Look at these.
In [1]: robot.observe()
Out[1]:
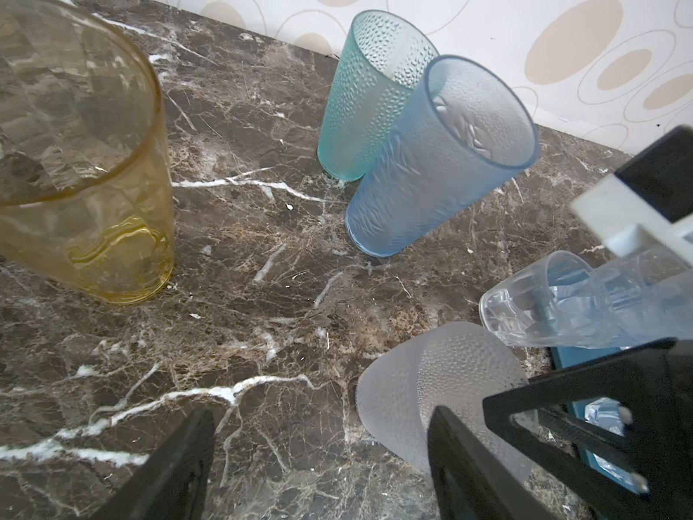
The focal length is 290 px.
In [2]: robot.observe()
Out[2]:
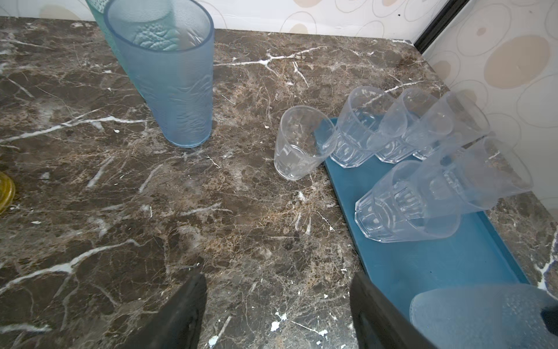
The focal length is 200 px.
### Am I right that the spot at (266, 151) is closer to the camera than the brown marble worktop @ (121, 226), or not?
no

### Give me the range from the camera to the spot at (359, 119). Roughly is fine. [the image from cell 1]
about 237 millimeters

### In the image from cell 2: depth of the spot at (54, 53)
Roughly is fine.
about 287 millimeters

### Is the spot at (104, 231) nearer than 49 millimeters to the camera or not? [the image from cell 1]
no

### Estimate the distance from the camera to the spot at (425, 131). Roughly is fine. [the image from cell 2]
about 321 millimeters

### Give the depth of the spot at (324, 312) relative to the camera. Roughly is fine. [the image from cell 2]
about 229 millimeters

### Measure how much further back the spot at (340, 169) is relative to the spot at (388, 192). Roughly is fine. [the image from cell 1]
about 75 millimeters

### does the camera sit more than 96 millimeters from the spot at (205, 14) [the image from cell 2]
yes

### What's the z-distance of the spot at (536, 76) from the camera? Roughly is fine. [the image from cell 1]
about 465 millimeters

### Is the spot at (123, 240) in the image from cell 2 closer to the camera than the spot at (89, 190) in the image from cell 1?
no

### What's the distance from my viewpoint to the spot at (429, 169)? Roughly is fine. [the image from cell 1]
about 183 millimeters

